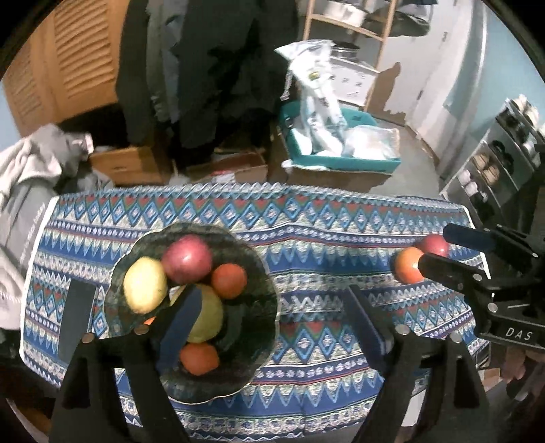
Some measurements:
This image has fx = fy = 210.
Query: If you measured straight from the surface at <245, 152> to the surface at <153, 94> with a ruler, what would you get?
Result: 424 mm
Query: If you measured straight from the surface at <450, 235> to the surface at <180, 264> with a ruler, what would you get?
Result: 294 mm
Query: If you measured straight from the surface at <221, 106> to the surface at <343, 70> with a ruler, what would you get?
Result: 428 mm
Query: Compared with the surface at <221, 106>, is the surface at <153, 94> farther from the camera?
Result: no
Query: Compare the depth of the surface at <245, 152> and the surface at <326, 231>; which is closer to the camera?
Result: the surface at <326, 231>
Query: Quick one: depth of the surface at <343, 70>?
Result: 522 mm
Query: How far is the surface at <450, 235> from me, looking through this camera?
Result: 141 mm
